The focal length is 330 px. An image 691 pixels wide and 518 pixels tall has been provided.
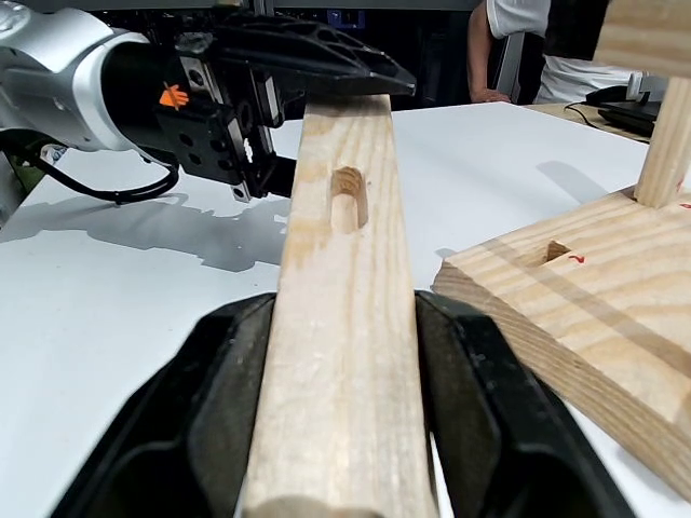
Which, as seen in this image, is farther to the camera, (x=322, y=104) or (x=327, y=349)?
(x=322, y=104)

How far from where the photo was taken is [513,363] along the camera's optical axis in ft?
0.200

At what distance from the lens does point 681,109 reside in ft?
0.649

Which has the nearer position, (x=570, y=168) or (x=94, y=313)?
(x=94, y=313)

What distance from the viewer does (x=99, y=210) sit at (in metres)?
0.295

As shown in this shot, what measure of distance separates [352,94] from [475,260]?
3.99 inches

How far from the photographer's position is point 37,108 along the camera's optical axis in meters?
0.168

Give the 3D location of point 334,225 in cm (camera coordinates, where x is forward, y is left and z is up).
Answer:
(11.2, 0.4, 1.8)

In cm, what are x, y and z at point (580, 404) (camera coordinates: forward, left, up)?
(13.0, -9.3, -5.0)

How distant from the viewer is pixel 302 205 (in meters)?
0.114

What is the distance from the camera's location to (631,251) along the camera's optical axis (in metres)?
0.178

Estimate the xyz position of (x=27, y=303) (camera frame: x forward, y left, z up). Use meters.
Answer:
(0.203, 0.198, -0.016)

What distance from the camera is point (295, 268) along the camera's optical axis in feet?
0.319

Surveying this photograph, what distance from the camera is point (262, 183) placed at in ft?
0.587

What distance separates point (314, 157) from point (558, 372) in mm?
131

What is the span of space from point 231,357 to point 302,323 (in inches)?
0.95

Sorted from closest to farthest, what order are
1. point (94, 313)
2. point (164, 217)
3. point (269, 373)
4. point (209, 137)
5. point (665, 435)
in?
point (269, 373) < point (665, 435) < point (209, 137) < point (94, 313) < point (164, 217)

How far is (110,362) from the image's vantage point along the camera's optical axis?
0.167 metres

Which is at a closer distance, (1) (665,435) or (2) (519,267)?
(1) (665,435)

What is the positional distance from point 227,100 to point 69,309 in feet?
0.526

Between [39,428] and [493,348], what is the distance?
18.4 centimetres

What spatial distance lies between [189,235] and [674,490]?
0.299 meters

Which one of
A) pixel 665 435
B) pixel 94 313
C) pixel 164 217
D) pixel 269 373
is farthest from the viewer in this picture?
pixel 164 217
